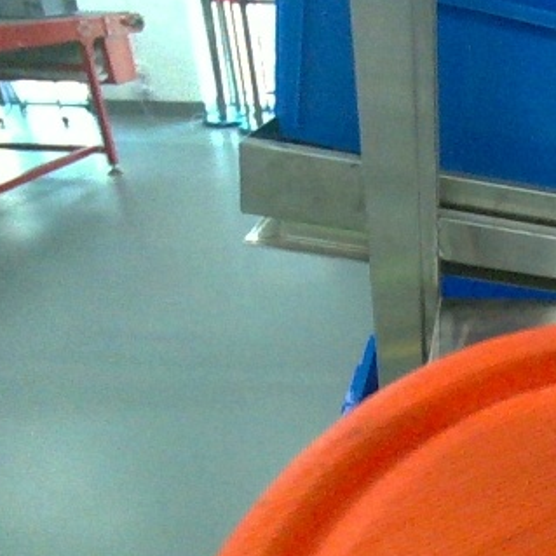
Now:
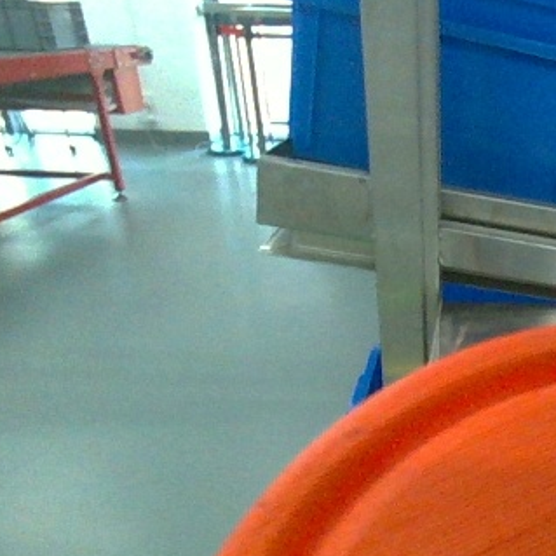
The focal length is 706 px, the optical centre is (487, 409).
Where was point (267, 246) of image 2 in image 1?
[253, 236]
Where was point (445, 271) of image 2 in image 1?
[445, 263]
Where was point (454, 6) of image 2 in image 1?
out of view
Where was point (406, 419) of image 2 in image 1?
moved
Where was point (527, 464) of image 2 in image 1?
moved
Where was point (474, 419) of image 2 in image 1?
moved
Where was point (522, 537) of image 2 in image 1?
moved
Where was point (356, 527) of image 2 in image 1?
moved
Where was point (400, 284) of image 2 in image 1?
[396, 279]
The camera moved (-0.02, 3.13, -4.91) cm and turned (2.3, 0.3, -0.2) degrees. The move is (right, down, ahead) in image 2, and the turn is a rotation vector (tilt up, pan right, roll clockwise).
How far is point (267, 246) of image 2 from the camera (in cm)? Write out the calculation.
In image 1: (253, 236)
Lens distortion: small
With the camera's turn undone = (253, 236) rotated by (-2.3, -0.3, 0.2) degrees = (252, 265)
Disparity in y = 265 - 246 = 19 px
Pixels from centre = 265 - 409 = -144 px
Depth = (focal length * move down - pixels from centre * move ahead) / disparity = (706 * 3.13 - (-144) * (-4.91)) / 19 = (2209.78 - 707.04) / 19 = 1502.74 / 19 = 79.1 cm
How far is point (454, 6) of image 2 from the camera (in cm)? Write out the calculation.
In image 1: out of view, so can't triangulate
Depth ≈ 72.5 cm
